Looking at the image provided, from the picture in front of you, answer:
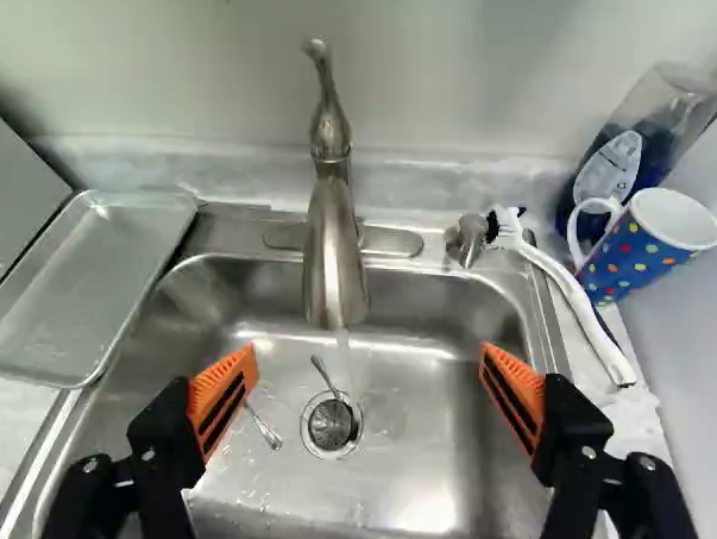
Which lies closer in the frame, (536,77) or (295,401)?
(536,77)

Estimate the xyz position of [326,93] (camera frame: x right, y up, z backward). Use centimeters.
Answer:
(-3.1, 17.2, -28.7)

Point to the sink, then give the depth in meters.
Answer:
(426, 463), 0.455 meters

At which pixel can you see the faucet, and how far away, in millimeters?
(334, 256), 203 millimeters

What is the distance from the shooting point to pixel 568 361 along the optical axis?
340 mm

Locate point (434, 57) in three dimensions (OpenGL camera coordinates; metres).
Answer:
(0.090, 0.249, -0.343)

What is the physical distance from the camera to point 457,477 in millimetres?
434

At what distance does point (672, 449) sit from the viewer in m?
0.27

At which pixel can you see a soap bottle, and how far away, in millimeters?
[628,155], 311 millimeters

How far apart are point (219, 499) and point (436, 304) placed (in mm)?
483

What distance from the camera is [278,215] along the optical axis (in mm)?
496

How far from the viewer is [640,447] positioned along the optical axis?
0.923 feet

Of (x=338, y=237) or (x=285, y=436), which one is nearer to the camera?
(x=338, y=237)

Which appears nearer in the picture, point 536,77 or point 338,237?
point 338,237

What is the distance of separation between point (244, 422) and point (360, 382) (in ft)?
0.74

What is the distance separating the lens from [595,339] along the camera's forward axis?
33.8 centimetres

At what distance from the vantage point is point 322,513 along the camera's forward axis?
1.401ft

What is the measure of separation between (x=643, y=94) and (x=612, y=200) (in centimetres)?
11.2

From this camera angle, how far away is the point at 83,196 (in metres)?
0.51

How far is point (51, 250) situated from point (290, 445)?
1.680 ft

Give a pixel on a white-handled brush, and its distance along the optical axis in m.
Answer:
(576, 305), 0.366 m

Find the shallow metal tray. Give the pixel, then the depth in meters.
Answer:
[82,286], 0.428 meters
